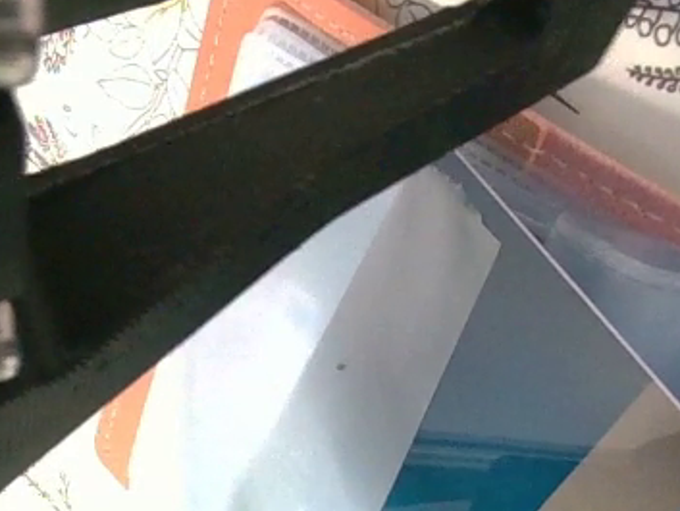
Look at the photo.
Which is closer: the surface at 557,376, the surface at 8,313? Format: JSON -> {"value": "surface at 8,313"}
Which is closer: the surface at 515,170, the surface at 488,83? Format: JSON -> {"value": "surface at 488,83"}
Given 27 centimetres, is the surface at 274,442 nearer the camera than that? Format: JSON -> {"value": true}
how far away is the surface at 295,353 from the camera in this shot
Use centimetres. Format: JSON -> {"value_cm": 10.6}
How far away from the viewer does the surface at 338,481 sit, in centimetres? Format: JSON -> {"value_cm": 9.7}
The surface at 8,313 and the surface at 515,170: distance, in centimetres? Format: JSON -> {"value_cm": 5.8}
